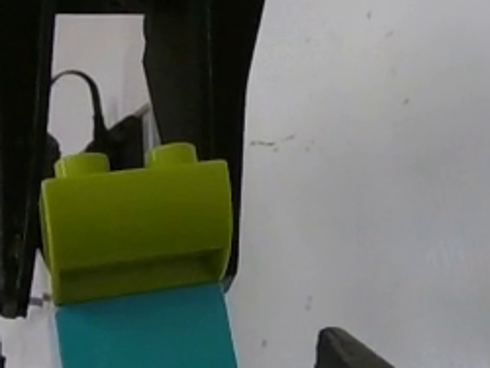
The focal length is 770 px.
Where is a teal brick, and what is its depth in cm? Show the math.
Location: (140, 343)
Edges: (59, 361), (231, 332)
Apparent size = √((231 − 59)² + (361 − 332)²) = 174 px
Physical size ≈ 3.3 cm
Depth = focal length × physical size / apparent size = 770 × 3.3 / 174 = 14.6 cm
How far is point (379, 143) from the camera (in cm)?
45.8
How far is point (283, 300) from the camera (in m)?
0.481
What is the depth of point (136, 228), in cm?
13.5
